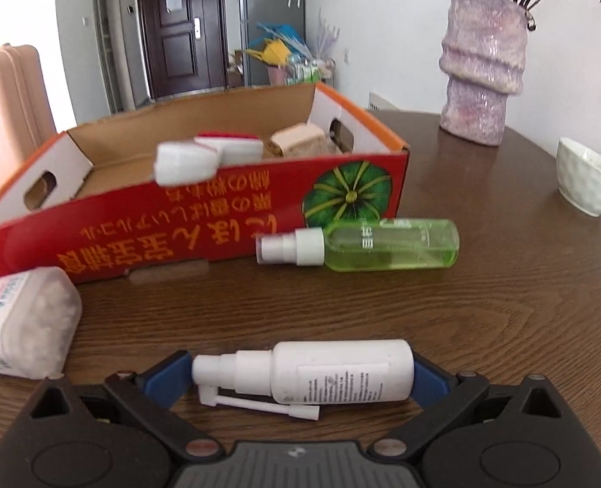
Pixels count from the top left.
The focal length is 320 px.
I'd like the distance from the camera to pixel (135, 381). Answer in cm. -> ~8.5 cm
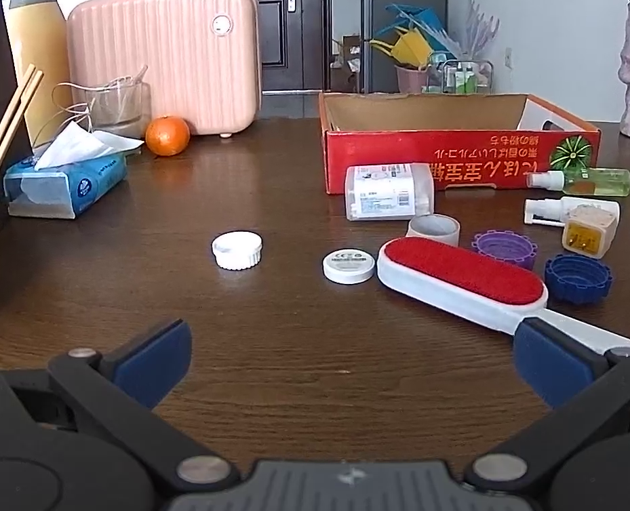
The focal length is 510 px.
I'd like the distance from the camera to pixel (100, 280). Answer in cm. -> ~39.9 cm
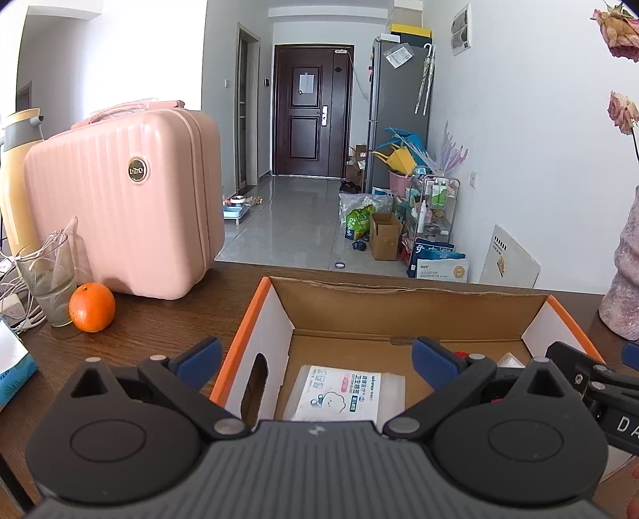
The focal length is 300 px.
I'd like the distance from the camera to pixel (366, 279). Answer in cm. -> ~38.8 cm
